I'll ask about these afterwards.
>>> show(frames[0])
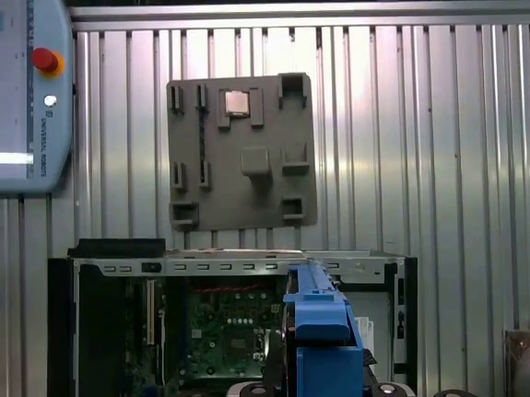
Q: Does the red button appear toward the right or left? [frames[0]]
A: left
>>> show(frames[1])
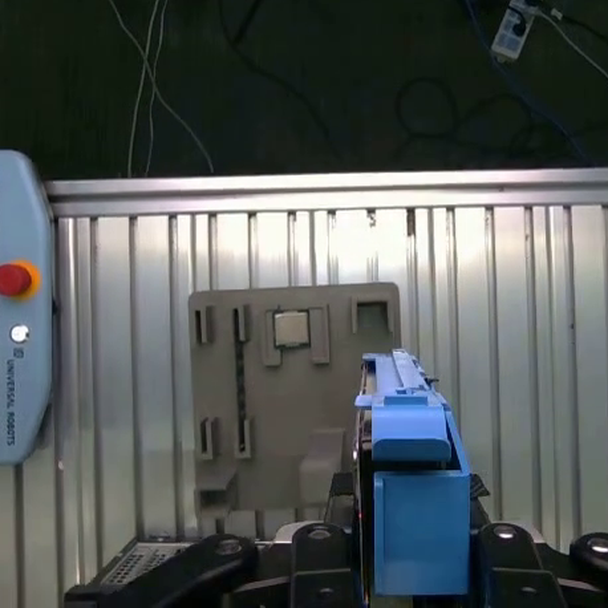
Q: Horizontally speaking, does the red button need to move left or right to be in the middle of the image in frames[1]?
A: right
